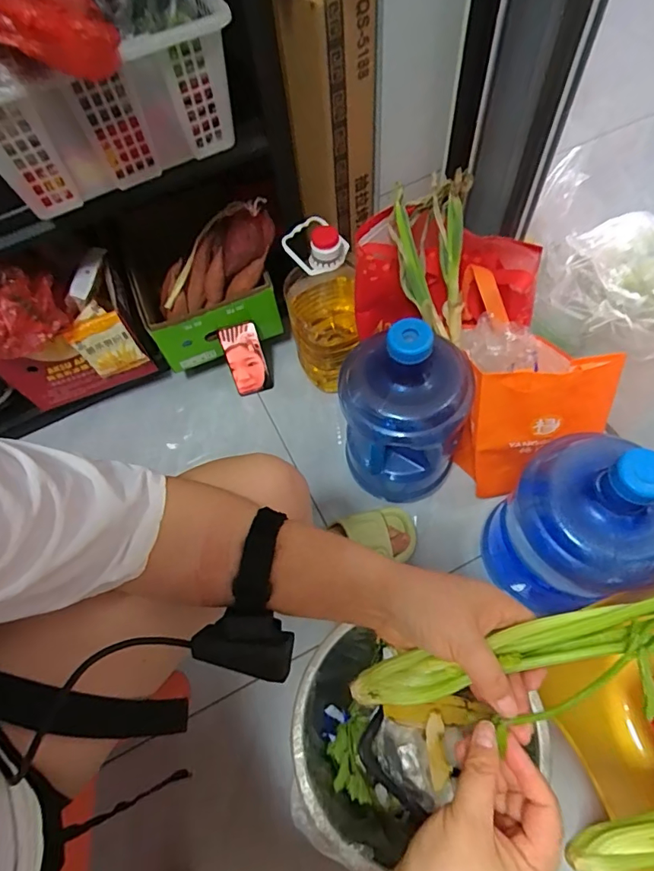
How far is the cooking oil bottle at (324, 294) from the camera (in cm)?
88.5
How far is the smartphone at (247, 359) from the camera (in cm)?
97.7
